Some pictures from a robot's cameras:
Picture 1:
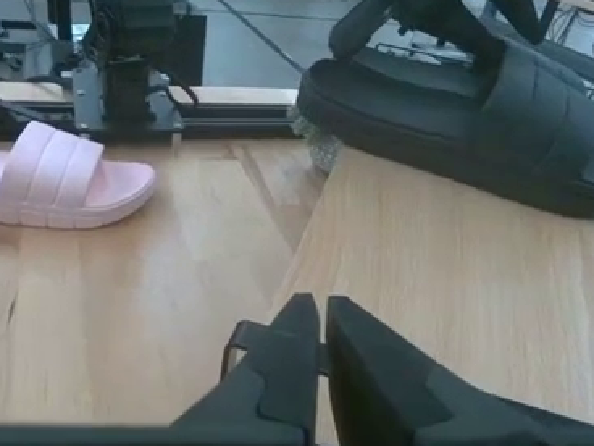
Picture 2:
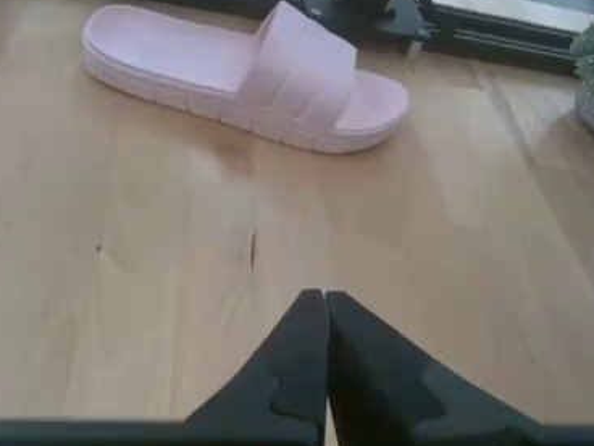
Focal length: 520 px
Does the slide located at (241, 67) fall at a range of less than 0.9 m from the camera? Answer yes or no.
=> yes
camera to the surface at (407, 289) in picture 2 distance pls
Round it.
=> 0.33 m
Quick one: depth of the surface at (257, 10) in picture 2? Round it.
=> 0.51 m
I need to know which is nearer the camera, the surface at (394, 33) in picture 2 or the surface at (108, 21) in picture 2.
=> the surface at (108, 21) in picture 2
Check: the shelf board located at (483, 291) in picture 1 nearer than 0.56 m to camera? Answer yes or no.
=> yes
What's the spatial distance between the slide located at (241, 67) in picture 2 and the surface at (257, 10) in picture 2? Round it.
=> 0.14 m
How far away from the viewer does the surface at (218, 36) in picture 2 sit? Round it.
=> 0.42 m
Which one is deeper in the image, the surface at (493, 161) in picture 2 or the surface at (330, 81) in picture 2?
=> the surface at (493, 161) in picture 2
